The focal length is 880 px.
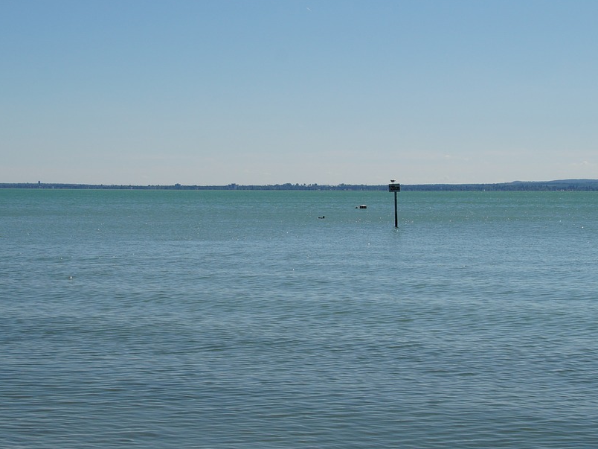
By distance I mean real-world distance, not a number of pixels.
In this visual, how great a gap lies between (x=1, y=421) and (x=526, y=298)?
1727cm

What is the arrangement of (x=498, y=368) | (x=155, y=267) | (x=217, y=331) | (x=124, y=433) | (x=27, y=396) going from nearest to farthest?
1. (x=124, y=433)
2. (x=27, y=396)
3. (x=498, y=368)
4. (x=217, y=331)
5. (x=155, y=267)

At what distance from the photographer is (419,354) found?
1707cm

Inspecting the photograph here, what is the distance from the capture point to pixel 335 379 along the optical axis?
1490 cm

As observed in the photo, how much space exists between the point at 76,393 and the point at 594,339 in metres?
10.9

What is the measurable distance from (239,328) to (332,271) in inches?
572

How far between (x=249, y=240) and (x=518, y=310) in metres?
32.9

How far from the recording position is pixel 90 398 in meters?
13.2

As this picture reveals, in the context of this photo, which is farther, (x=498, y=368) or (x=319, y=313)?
(x=319, y=313)

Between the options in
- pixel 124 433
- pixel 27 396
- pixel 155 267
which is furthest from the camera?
pixel 155 267

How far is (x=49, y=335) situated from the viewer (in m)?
18.8

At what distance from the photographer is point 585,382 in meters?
14.8

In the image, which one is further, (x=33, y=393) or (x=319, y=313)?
(x=319, y=313)

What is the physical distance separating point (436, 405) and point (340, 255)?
29959 mm

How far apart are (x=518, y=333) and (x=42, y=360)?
10.1 meters

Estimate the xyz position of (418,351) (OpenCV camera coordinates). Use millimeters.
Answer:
(2344, 2489, 17449)

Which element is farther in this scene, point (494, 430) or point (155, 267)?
point (155, 267)

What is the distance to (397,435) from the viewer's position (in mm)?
11438

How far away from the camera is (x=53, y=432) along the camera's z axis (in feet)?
37.2

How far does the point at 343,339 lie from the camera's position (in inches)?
745

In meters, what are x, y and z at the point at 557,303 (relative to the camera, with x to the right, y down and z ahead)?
(7.08, 2.17, 24.56)

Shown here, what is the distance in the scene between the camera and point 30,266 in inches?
1357

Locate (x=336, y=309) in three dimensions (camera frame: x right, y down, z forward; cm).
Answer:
(99, 225, 2345)
